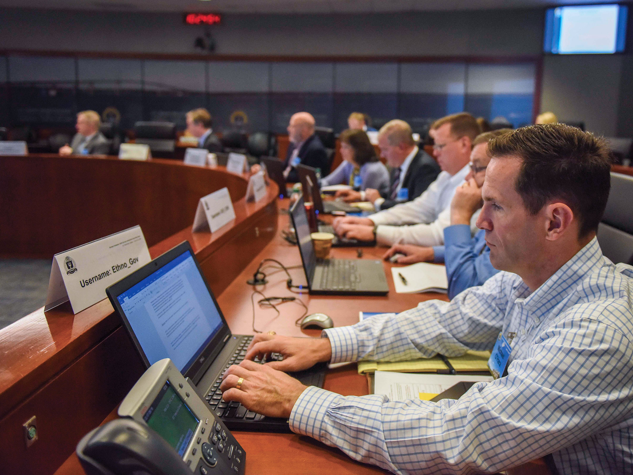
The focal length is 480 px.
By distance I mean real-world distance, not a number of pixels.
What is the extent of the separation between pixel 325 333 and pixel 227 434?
0.46 metres

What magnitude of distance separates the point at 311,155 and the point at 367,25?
4.38m

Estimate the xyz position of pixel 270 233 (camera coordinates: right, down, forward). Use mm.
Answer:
(-228, -18, 2381)

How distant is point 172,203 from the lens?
4042mm

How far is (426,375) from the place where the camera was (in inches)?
44.1

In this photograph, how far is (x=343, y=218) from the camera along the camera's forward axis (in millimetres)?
2539

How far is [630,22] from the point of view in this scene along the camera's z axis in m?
7.25

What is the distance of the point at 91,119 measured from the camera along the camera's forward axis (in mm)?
5689

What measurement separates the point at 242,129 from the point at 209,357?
805cm

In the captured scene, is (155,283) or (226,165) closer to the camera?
(155,283)

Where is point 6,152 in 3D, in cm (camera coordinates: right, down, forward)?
(-271, -74, 417)

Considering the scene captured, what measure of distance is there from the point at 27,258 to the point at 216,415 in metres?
4.20

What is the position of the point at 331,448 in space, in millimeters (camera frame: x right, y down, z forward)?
(27, 376, 852)

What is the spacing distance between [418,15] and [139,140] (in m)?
5.13

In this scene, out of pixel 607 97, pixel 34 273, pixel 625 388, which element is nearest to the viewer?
pixel 625 388

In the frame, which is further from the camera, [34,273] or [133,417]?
[34,273]

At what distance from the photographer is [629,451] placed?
766mm

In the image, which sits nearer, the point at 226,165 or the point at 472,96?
the point at 226,165

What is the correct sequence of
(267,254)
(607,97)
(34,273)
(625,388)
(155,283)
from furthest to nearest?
(607,97), (34,273), (267,254), (155,283), (625,388)

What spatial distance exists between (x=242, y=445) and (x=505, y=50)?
27.7ft

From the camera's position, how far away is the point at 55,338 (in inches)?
30.2

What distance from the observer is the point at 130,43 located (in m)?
8.58

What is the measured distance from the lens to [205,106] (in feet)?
28.5
